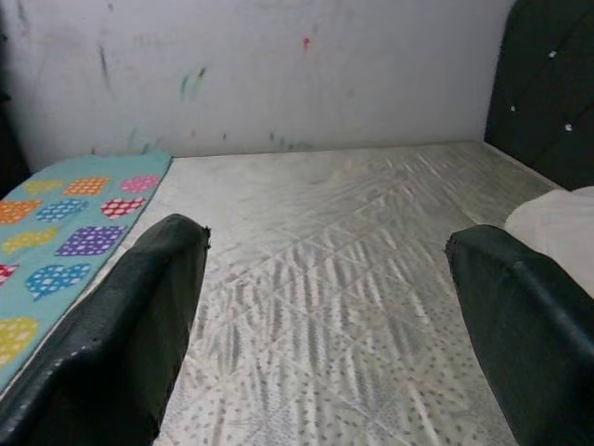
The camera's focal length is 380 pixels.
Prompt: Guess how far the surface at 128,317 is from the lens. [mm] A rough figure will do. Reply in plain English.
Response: Approximately 61 millimeters.

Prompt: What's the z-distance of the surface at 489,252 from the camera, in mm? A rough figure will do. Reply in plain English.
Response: The depth is 83 millimeters.

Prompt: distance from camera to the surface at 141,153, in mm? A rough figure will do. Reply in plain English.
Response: Looks like 1496 millimeters.

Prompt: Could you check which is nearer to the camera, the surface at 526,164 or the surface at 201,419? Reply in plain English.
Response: the surface at 201,419

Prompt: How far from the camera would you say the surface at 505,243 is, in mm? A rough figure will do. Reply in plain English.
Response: About 84 millimeters.

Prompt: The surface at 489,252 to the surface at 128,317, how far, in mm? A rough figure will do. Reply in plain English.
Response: Roughly 74 millimeters in a straight line.

